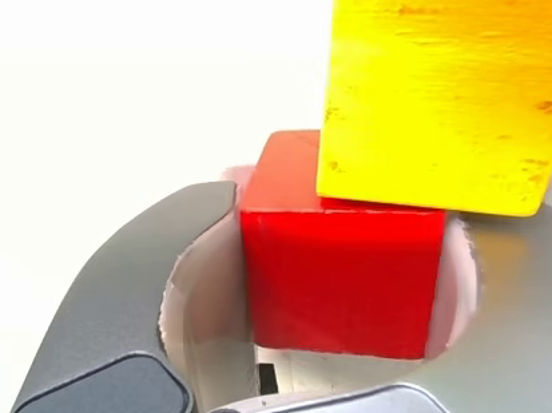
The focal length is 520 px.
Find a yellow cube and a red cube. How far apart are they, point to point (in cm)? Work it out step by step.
Yellow cube: at (457, 68), depth ≈ 8.2 cm
Red cube: at (342, 271), depth ≈ 10.2 cm
Offset across the image ≈ 3.7 cm
Depth offset = 10.2 - 8.2 = 2.0 cm
Distance = √(offset across the image² + depth offset²) = √(3.7² + 2.0²) = 4.2 cm
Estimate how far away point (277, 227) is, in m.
0.10
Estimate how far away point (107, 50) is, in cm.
13.6
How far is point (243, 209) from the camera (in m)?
0.10
